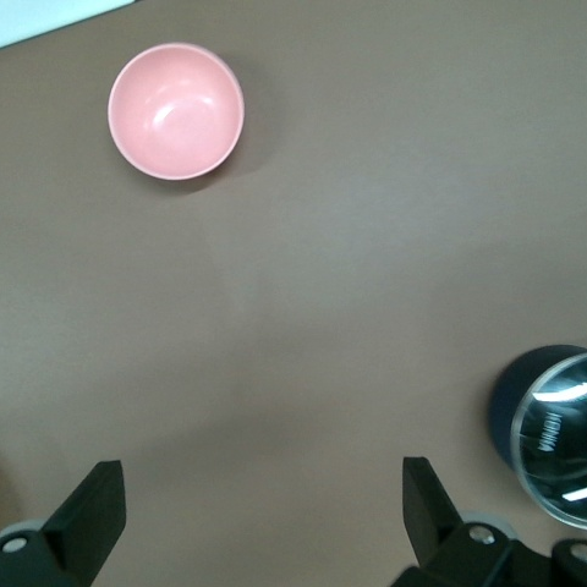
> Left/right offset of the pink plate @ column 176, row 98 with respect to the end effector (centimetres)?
Should be 11.1 cm left.
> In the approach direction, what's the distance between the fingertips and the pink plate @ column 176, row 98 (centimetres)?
36.4 cm from the fingertips.
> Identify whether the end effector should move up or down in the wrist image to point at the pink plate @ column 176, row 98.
Up, in the camera frame.
